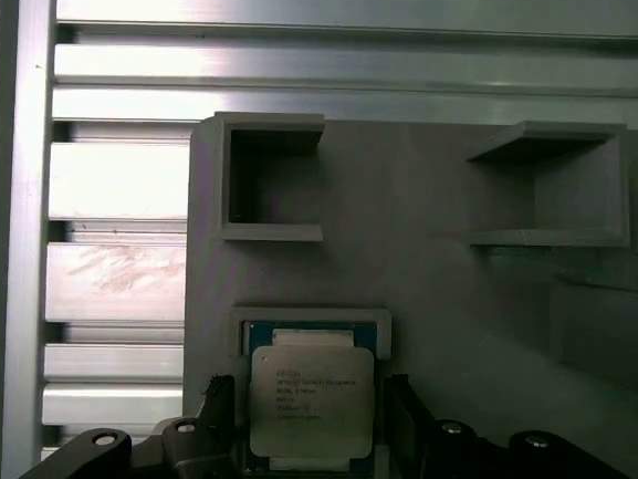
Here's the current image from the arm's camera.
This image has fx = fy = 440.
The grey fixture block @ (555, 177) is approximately 5 centimetres in width.
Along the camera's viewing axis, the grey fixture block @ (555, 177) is 16 centimetres out.
